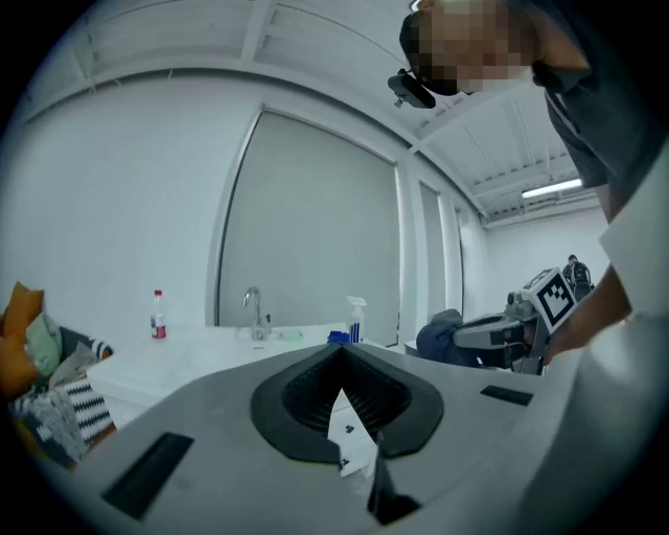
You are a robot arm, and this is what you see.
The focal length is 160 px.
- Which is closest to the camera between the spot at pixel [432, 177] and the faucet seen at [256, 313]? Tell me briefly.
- The closer one is the faucet seen at [256, 313].
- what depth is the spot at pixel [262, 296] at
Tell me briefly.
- It's 926 millimeters away.
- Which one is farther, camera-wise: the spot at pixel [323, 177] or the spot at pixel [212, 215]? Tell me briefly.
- The spot at pixel [323, 177], I'd say.
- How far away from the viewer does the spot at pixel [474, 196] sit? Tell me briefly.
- I'd estimate 2348 millimeters.
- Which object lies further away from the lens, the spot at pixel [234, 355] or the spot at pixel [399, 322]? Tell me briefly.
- Farther: the spot at pixel [399, 322]
